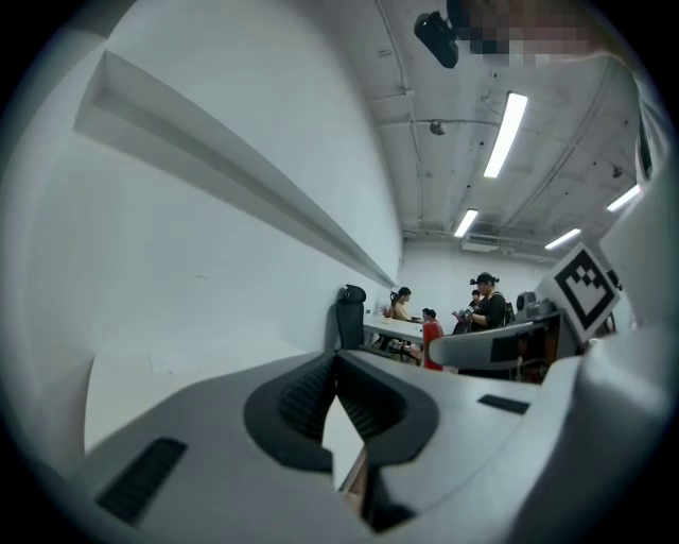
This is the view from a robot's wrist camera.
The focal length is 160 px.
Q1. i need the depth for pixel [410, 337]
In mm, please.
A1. 1457 mm

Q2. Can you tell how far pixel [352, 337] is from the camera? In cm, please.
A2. 138.0 cm

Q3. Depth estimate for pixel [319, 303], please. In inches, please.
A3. 46.2 in

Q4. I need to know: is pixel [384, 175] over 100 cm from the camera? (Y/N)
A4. Y

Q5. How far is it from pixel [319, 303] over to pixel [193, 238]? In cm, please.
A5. 89.9 cm

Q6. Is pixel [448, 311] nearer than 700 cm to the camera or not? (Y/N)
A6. Y

